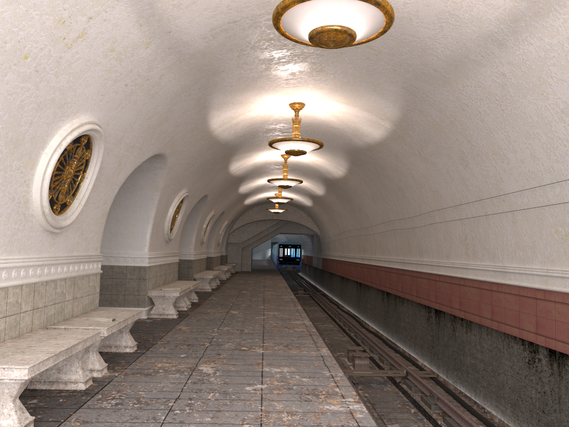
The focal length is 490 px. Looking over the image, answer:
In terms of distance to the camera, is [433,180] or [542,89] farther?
[433,180]

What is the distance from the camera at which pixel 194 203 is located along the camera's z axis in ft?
42.4

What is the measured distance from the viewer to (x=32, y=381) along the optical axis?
458 cm

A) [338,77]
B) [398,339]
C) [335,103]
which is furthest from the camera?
[398,339]

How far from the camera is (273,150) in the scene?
13.1 metres

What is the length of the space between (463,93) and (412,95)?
1.04 meters

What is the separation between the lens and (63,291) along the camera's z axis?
17.8ft

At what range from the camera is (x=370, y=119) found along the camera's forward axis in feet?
28.9

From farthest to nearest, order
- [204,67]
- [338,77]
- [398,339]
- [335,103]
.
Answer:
[398,339], [335,103], [338,77], [204,67]

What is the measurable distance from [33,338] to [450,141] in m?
5.94

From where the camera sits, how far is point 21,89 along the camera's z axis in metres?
3.75

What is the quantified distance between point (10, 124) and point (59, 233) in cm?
170

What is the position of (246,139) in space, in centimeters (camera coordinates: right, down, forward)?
(-85, -166, 1102)

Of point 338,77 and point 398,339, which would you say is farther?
point 398,339

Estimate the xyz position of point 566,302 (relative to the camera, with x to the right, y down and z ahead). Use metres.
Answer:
(3.14, 0.99, 5.49)

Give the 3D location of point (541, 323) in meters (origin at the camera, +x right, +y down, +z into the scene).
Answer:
(3.11, 1.34, 5.97)

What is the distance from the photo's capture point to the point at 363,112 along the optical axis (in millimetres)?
8619

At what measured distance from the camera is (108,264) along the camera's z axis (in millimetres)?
9278

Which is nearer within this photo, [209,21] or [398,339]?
[209,21]

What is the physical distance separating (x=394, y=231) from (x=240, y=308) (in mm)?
4362

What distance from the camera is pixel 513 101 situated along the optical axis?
17.8ft

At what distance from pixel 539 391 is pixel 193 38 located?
5917 millimetres

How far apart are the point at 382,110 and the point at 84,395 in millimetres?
6042
